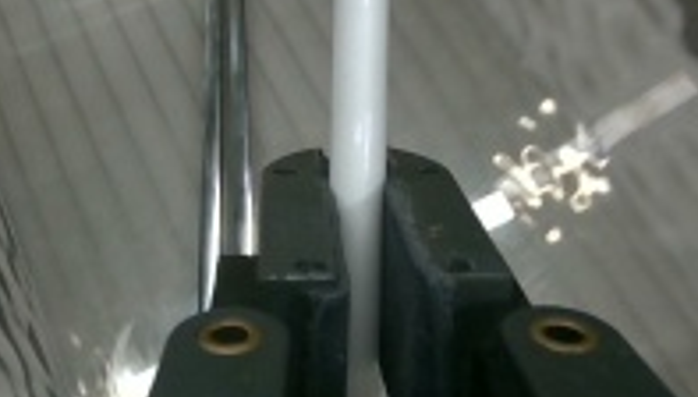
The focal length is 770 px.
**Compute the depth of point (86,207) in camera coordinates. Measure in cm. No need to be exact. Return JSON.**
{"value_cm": 20}

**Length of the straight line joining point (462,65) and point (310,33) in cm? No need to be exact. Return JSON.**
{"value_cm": 4}

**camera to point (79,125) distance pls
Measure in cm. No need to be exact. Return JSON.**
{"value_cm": 21}

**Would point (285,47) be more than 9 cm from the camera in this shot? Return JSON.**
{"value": true}

